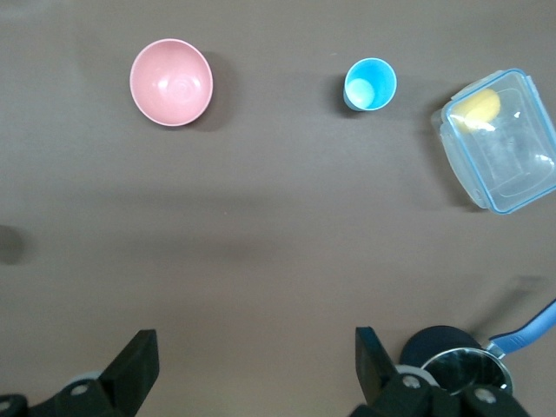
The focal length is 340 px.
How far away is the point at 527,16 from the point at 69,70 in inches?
30.70

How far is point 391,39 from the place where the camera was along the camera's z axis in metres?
0.56

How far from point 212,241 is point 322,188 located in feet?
0.74

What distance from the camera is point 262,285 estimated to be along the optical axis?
0.63 metres

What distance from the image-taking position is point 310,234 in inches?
24.28

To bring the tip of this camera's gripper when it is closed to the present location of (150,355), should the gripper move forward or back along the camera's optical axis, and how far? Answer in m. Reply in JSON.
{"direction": "back", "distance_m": 0.022}

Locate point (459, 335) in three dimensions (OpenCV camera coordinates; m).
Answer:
(0.328, 0.231, 0.610)

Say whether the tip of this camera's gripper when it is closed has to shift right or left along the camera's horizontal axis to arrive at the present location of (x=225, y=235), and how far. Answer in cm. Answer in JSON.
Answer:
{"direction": "left", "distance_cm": 9.0}

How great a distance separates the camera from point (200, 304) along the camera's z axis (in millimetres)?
644

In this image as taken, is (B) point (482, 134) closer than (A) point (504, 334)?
Yes

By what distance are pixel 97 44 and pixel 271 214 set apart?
1.382 feet

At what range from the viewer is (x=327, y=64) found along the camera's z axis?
57.1 centimetres

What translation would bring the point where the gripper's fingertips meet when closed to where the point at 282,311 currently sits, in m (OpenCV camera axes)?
(0.016, 0.134, 0.478)

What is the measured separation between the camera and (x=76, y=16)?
22.45 inches

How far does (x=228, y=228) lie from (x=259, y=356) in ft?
0.87

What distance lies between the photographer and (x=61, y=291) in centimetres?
64.9

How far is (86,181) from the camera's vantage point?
2.013ft

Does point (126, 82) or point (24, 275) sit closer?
point (126, 82)

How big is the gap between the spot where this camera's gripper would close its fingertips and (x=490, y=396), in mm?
100

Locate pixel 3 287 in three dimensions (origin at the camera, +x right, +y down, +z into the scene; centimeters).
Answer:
(-53.9, 15.3, 65.1)

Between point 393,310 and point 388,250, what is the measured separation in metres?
0.12

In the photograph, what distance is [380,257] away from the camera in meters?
0.62

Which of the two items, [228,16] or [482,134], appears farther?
[228,16]

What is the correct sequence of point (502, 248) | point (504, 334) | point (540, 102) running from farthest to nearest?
point (502, 248)
point (504, 334)
point (540, 102)

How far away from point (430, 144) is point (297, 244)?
29.4cm

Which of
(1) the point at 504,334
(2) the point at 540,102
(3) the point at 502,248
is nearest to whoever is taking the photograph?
(2) the point at 540,102

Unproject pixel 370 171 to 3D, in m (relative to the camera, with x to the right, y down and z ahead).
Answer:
(0.160, -0.068, 0.596)
